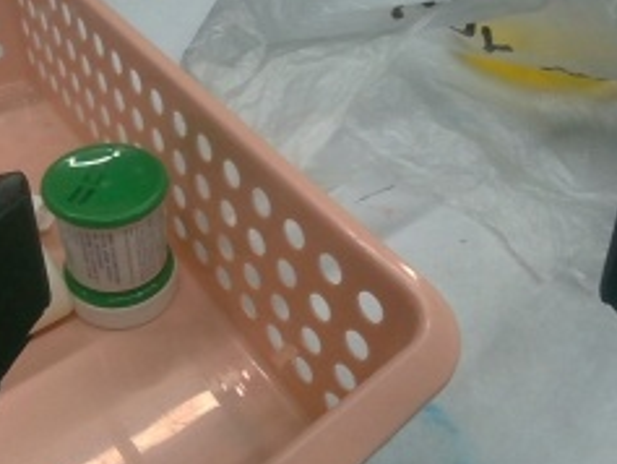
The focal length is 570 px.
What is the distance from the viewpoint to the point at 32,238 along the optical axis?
78mm

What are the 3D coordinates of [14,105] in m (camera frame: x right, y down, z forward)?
(-0.153, -0.065, 0.288)

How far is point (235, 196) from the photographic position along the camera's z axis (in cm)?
17.2

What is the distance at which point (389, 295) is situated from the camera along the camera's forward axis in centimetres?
13.2

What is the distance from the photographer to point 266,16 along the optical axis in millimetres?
366

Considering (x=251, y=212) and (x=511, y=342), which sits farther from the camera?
(x=511, y=342)

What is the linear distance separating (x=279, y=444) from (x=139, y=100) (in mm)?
127

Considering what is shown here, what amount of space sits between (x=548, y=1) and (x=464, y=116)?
73 mm

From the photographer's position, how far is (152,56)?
0.18 metres

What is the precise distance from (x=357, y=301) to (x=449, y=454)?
8.0 centimetres

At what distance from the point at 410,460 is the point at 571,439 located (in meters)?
0.06

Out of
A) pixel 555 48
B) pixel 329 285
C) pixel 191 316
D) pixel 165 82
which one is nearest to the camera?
pixel 329 285

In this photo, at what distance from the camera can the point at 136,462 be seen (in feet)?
0.57

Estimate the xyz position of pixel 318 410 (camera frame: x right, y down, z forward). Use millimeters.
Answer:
(3, 57, 180)

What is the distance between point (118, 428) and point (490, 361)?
135 mm

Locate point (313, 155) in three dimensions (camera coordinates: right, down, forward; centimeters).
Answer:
(0.2, -3.9, 28.6)

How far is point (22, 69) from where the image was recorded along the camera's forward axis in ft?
0.97

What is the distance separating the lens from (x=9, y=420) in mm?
176

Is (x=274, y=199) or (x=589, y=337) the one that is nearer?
(x=274, y=199)

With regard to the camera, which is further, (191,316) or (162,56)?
(191,316)

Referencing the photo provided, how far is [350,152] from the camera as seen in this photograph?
291 millimetres

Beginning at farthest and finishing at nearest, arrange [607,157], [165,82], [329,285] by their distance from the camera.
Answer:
[607,157] → [165,82] → [329,285]
